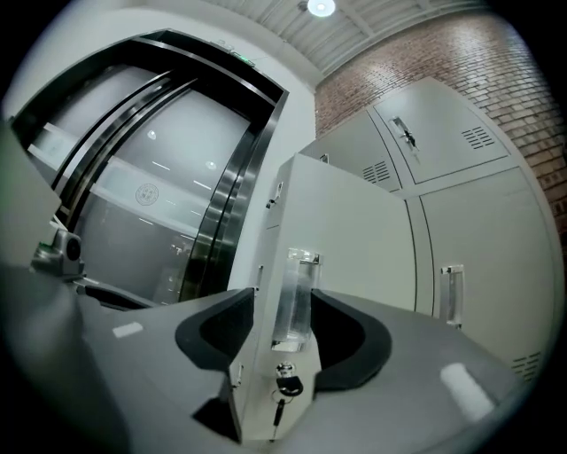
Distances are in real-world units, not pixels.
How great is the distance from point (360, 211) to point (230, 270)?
54.2 cm

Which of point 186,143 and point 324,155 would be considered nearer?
point 324,155

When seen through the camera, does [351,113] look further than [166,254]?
Yes

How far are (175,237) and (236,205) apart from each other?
0.38 m

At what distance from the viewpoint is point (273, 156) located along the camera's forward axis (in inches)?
34.17

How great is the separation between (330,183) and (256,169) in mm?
654

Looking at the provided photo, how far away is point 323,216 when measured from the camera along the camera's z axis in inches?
6.45

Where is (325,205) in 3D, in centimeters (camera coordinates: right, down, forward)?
(5.6, -2.6, 17.0)

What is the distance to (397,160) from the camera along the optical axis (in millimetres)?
256

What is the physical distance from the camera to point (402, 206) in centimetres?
22.3

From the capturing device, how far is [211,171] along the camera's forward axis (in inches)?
30.92

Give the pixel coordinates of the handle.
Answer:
[298, 298]

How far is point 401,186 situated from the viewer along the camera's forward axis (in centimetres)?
23.5

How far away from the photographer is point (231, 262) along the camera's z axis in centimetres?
55.4

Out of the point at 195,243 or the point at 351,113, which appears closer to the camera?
the point at 195,243

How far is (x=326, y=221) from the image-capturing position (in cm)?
16.3

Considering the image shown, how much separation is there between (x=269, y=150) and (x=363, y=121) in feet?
2.07

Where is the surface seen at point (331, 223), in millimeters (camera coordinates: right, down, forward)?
(62, -2, 165)
